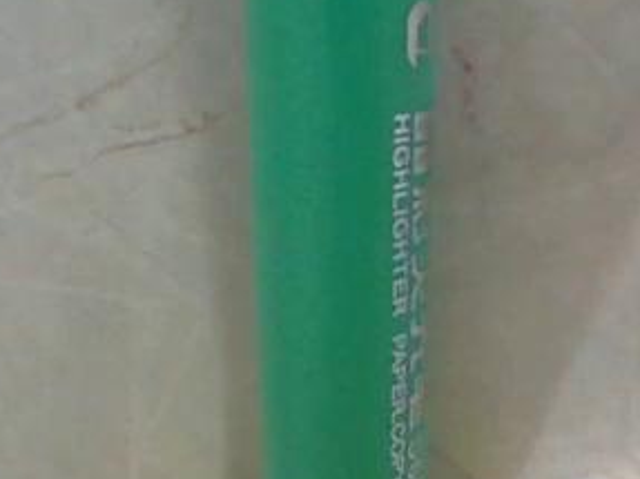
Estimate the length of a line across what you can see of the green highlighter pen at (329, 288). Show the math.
True span ≈ 1.4 cm
Opposite edges: (259, 288), (424, 288)
Apparent span = 424 - 259 = 165 px
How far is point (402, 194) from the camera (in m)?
0.069
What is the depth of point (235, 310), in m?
0.086
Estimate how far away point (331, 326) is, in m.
0.070
